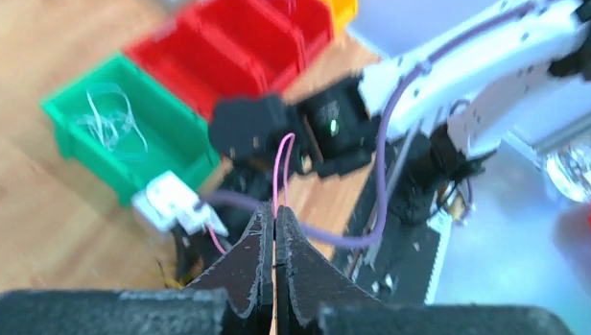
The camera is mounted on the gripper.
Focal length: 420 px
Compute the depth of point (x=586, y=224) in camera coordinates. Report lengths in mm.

882

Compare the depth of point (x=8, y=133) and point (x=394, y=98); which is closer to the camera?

point (x=394, y=98)

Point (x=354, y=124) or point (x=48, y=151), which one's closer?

point (x=354, y=124)

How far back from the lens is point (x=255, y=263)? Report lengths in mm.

91

